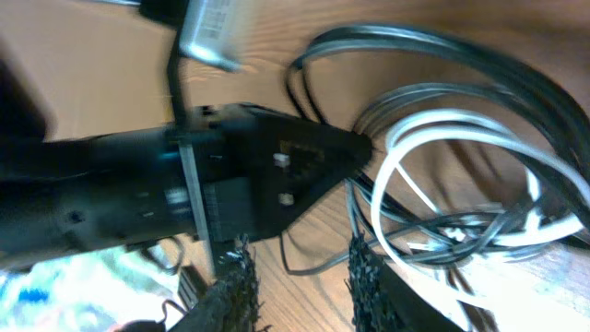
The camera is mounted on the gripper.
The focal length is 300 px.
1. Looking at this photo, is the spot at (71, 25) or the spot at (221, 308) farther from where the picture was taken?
spot at (71, 25)
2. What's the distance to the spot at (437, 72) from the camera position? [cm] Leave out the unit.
22.5
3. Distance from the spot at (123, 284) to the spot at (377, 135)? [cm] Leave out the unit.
93.3
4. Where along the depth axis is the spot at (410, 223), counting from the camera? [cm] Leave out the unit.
21.5
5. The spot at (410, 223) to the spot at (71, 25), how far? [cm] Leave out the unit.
87.0
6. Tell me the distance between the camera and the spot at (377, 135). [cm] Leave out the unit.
26.3
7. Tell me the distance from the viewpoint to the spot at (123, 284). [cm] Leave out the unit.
88.7
